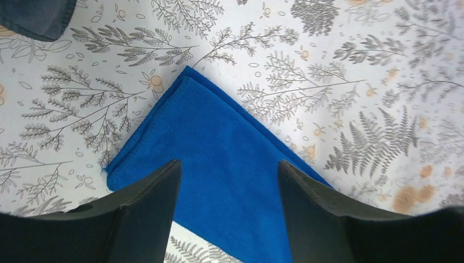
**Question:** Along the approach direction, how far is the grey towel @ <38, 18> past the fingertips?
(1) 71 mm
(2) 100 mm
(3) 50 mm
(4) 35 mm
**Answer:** 2

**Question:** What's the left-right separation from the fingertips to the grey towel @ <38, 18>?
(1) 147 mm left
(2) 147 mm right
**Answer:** 1

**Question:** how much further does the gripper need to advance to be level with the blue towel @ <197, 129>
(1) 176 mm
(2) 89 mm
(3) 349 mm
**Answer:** 2

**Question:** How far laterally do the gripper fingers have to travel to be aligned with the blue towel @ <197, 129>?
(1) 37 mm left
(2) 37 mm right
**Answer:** 1

